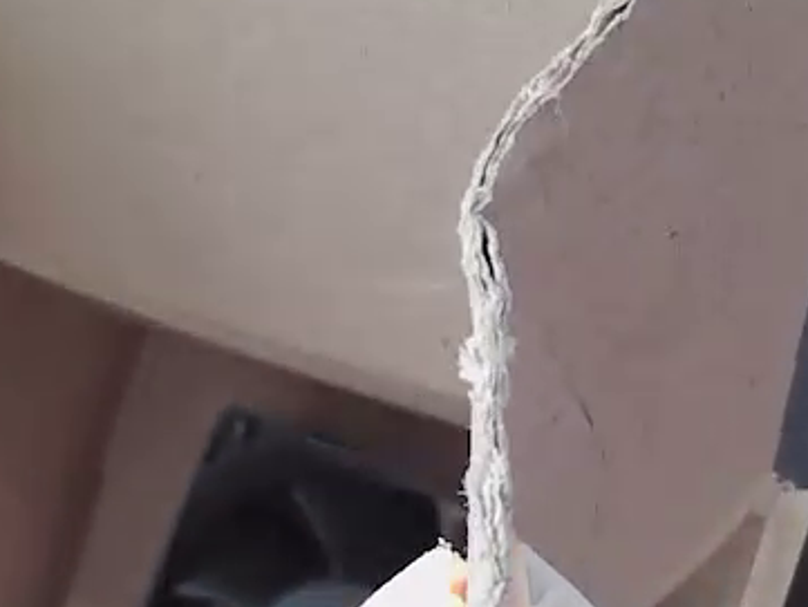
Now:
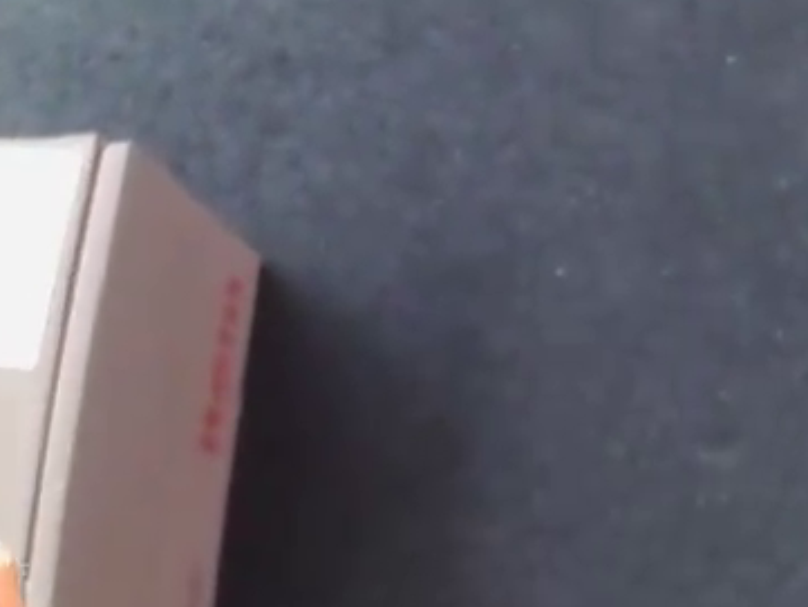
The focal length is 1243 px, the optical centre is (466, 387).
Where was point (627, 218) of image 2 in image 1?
out of view
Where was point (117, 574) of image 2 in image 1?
out of view
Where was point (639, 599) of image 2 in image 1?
out of view
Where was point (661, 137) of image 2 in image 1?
out of view
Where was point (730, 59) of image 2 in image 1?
out of view
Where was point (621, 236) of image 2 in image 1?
out of view
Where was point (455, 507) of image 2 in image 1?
out of view
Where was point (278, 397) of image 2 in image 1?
out of view
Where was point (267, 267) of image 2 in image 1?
out of view
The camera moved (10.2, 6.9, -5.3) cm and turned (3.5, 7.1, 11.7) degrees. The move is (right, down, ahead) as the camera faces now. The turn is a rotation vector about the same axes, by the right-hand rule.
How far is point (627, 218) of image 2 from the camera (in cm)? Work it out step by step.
Match in image 1: out of view, so can't triangulate
Depth by eye: about 30.7 cm
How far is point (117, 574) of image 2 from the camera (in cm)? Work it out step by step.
Match in image 1: out of view, so can't triangulate
Depth by eye: about 25.1 cm
